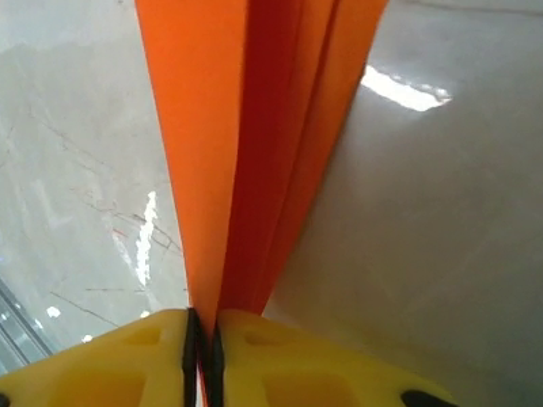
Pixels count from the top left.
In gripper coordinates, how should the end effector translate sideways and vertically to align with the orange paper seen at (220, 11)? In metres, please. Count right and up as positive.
0.002, 0.054
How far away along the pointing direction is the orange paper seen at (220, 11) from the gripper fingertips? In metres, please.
0.009
